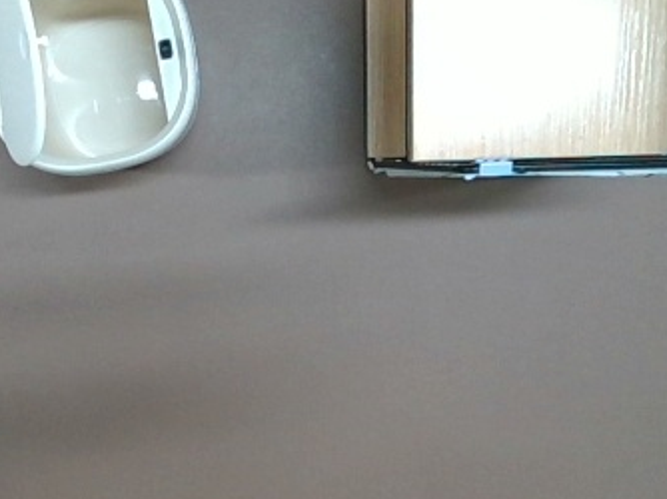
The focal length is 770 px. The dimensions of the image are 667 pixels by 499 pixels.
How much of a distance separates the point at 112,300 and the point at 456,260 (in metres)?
0.279

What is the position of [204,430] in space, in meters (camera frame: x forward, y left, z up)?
(0.628, 0.107, -0.151)

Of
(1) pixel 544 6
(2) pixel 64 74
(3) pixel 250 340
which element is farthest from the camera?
(3) pixel 250 340

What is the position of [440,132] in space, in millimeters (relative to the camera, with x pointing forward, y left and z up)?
(459, -60, 67)

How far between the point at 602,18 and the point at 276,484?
1.387ft

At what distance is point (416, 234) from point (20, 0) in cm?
35.0

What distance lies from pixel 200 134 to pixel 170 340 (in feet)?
0.549

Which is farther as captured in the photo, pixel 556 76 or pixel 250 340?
pixel 250 340

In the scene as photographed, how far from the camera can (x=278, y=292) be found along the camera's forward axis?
622mm

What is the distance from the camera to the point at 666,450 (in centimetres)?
68.0

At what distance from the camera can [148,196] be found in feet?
1.967

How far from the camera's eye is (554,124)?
466 millimetres

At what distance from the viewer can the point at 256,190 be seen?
61.1cm

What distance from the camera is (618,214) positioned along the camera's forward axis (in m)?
0.650

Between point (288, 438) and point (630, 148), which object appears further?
point (288, 438)

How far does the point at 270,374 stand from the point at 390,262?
133 mm

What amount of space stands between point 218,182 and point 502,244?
232 mm

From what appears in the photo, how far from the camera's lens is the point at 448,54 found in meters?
0.454

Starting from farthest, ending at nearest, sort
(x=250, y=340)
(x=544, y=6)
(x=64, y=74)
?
(x=250, y=340) → (x=64, y=74) → (x=544, y=6)

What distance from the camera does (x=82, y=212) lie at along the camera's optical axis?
1.950 ft

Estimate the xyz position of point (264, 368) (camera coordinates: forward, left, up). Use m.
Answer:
(0.628, 0.057, -0.098)

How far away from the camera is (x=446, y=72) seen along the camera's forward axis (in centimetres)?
45.5
